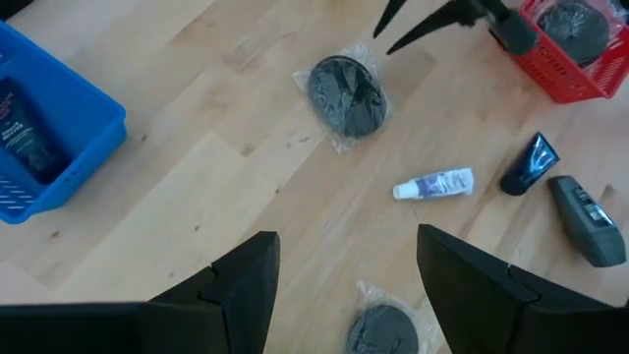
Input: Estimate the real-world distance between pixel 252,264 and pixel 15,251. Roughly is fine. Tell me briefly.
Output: Approximately 312 millimetres.
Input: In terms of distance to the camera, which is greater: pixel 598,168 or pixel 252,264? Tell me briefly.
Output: I'd go with pixel 598,168.
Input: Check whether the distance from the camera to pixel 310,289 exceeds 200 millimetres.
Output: yes
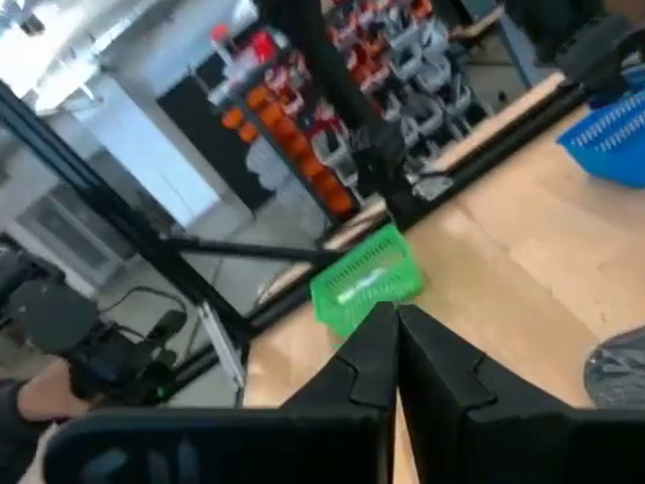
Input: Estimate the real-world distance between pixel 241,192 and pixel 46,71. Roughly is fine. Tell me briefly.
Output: Approximately 1940 millimetres.
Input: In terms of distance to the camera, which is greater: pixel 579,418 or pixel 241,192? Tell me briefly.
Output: I'd go with pixel 241,192.
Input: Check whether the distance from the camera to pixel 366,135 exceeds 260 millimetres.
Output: yes
